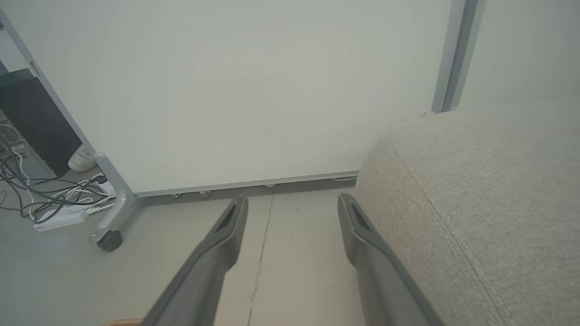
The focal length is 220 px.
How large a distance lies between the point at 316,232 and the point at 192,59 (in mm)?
525

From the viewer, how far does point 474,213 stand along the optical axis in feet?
0.548

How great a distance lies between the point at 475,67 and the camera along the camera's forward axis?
0.502 m

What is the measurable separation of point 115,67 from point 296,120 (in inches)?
17.70

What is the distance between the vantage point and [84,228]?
0.771 meters

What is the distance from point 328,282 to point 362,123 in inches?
15.95

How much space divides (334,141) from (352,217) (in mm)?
557

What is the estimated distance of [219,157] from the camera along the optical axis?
0.661 meters

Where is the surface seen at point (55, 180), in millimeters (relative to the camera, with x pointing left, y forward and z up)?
(1213, 1101, 7)

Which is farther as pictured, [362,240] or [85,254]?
[85,254]

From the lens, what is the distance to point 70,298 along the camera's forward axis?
0.549m

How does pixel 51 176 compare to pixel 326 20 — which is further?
pixel 51 176

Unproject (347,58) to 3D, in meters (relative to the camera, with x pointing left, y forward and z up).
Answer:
(-0.129, 0.497, 0.279)

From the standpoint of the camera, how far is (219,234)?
0.083 meters

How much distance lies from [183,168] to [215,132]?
171mm

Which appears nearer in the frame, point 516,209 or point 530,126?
point 516,209

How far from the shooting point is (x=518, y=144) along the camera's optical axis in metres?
0.201

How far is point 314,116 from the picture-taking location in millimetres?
580

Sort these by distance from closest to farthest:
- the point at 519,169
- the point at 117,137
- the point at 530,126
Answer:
the point at 519,169 < the point at 530,126 < the point at 117,137

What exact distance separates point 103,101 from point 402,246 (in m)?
0.739

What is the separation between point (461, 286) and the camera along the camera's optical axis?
14.5cm

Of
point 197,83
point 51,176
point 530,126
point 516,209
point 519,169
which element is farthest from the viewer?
point 51,176

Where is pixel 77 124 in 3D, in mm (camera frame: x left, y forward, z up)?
(596, 603, 161)
